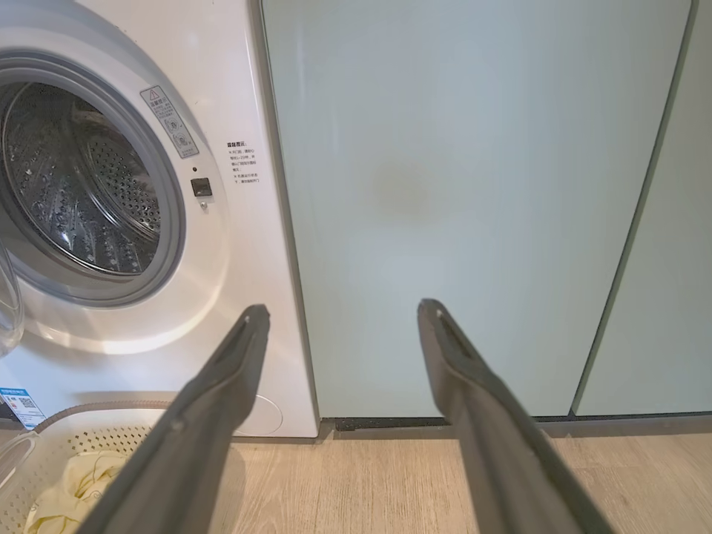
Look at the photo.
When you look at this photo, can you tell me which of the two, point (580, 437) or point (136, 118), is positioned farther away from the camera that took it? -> Point (580, 437).
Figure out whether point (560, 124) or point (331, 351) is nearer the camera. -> Point (560, 124).
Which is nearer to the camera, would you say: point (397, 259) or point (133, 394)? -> Point (397, 259).
